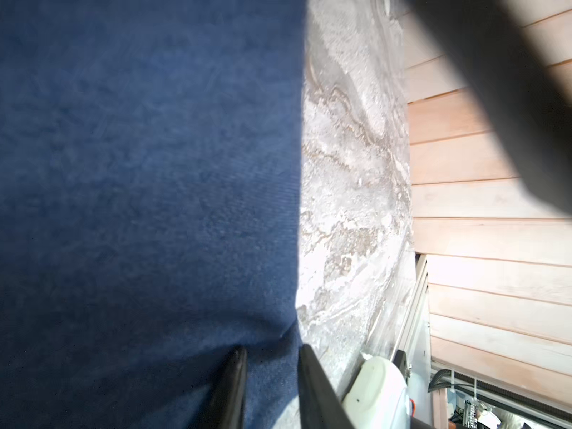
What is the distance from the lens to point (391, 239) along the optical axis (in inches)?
12.68

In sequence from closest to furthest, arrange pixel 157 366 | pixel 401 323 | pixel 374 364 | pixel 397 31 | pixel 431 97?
pixel 157 366
pixel 374 364
pixel 397 31
pixel 401 323
pixel 431 97

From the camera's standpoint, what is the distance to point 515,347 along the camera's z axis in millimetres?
503

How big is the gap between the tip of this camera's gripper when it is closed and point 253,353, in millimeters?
18

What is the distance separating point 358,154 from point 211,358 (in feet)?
0.642

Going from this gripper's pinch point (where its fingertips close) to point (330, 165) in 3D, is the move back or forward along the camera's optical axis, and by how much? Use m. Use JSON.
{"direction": "forward", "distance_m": 0.092}

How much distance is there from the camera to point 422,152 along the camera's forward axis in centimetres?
44.8

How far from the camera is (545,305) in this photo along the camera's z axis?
0.447 metres

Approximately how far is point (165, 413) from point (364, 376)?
19.8 centimetres

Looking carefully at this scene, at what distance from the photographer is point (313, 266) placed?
0.169m

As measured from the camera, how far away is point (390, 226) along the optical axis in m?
0.317

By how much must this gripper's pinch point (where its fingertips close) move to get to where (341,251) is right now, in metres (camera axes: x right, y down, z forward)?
(0.052, -0.024, 0.111)

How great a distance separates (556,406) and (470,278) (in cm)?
29.4

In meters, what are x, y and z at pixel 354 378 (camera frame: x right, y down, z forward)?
(0.066, 0.149, 0.233)

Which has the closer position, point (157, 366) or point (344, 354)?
point (157, 366)

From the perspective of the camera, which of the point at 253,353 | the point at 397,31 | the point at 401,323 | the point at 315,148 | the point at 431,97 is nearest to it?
the point at 253,353

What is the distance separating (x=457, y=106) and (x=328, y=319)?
39.4cm

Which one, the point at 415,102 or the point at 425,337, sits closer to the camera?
the point at 415,102

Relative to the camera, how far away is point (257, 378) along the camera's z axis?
0.110 meters

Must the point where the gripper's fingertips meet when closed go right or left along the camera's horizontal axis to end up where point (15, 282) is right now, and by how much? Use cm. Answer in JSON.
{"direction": "left", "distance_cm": 5.5}

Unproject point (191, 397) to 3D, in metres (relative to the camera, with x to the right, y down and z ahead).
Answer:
(-0.035, 0.063, 0.085)

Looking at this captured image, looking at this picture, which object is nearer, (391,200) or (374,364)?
(374,364)

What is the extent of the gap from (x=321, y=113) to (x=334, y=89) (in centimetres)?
2.8

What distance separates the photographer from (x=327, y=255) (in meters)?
0.186

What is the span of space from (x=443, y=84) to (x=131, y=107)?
1.547 feet

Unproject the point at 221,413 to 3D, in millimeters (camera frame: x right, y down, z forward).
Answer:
(-17, 49, 61)

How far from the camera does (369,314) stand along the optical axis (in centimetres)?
26.0
